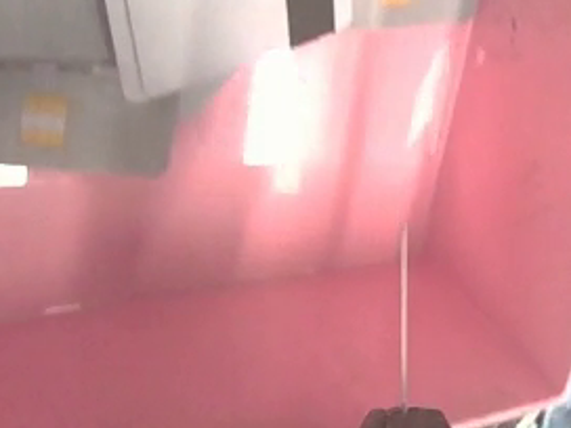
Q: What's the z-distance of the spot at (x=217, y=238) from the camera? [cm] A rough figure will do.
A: 24 centimetres
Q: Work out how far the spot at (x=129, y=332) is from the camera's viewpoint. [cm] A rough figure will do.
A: 22 centimetres
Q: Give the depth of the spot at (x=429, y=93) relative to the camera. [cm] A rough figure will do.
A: 24 centimetres
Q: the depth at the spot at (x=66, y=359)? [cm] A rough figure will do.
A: 21 centimetres
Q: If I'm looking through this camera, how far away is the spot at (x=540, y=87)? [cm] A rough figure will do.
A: 21 centimetres
